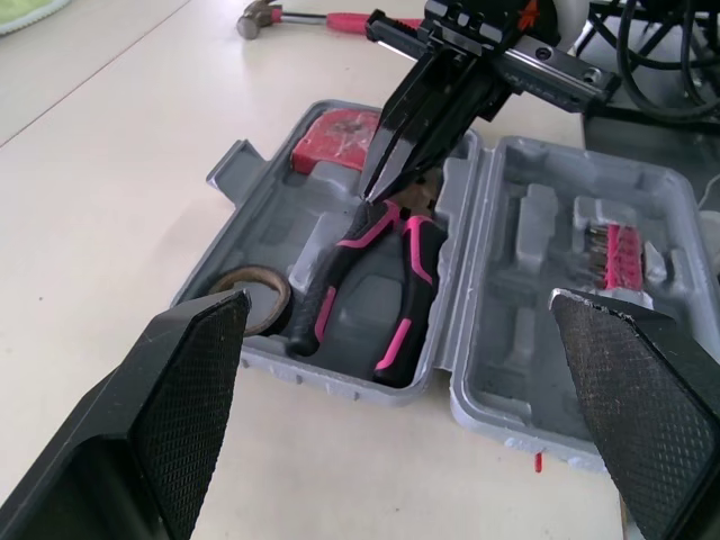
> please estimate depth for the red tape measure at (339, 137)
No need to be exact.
about 0.28 m
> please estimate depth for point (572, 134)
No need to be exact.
about 0.33 m
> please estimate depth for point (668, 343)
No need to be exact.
about 0.07 m
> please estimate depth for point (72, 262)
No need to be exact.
about 0.24 m
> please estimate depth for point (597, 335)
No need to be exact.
about 0.09 m
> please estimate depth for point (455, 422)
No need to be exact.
about 0.19 m
